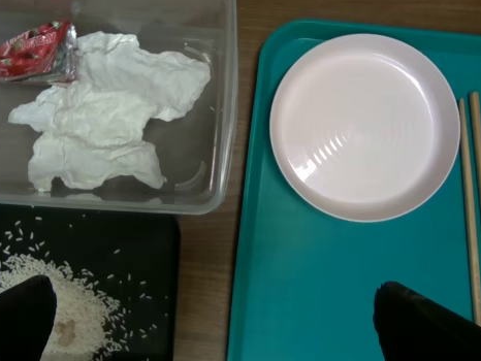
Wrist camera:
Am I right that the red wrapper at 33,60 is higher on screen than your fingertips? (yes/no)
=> Yes.
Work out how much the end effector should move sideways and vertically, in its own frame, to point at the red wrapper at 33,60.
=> It's 17.5 cm to the left and 3.2 cm up in the gripper's frame.
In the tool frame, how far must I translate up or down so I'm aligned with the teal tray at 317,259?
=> The up/down move of the end effector in its own frame that lines it up with the teal tray at 317,259 is 15.8 cm down.
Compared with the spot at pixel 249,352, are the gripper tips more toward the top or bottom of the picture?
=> The gripper tips are closer to the top edge than the spot at pixel 249,352.
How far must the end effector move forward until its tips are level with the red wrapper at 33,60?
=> It's 26.3 cm.
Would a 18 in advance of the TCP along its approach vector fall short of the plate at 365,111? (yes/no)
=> no
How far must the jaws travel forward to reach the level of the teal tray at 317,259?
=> Close to 20.3 cm.
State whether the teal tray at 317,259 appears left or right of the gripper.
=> Right!
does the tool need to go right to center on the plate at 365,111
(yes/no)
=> yes
